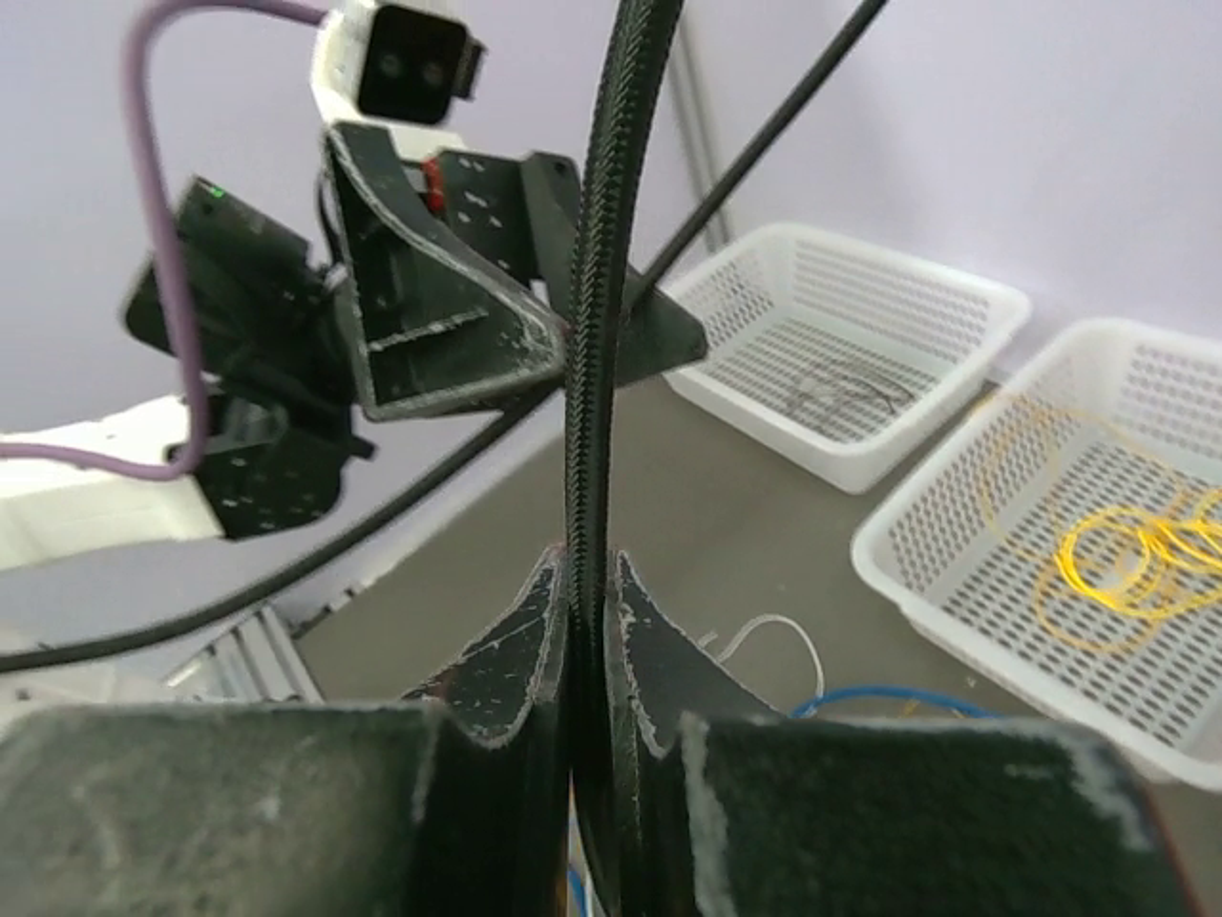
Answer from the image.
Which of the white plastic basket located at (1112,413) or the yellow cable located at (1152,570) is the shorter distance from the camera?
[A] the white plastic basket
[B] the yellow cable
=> [B]
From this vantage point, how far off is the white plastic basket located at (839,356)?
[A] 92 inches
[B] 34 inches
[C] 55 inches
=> [B]
